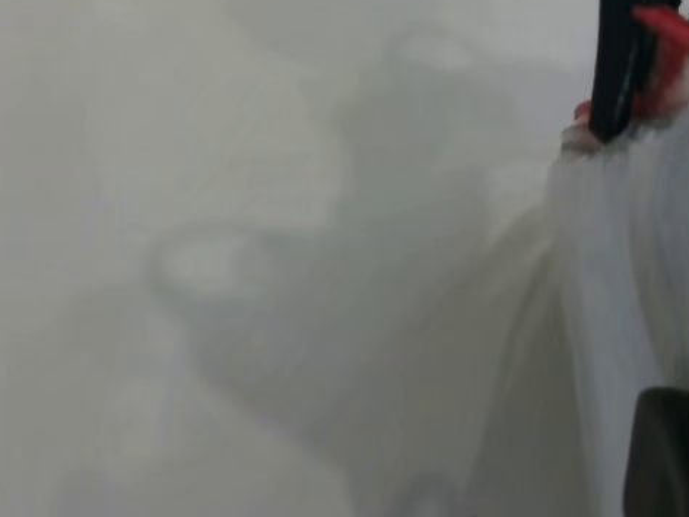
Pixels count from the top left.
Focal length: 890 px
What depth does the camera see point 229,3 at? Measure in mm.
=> Around 456 mm.
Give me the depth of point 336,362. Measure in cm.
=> Around 33 cm.
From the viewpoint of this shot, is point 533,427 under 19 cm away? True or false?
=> False.
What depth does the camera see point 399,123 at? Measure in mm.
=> Around 420 mm.
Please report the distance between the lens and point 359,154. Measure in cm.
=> Around 40 cm.
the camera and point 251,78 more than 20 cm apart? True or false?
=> True.
